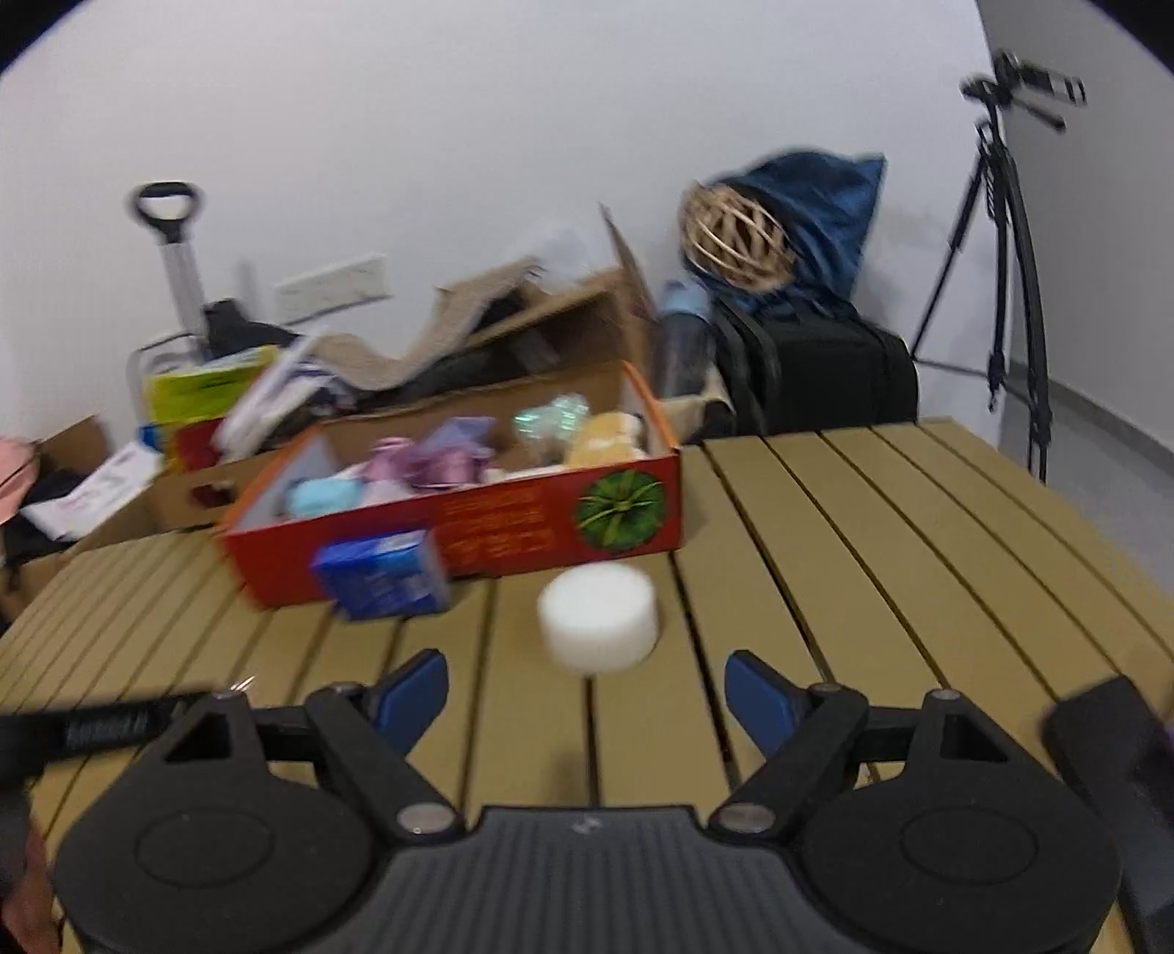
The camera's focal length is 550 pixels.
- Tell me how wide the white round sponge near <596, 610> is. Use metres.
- 0.058 m
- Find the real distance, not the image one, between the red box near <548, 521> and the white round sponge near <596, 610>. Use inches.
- 3.3 in
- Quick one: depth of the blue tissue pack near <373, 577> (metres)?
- 0.309 m
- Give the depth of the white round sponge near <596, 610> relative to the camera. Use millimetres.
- 267 mm
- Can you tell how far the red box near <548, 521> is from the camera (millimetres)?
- 333 mm
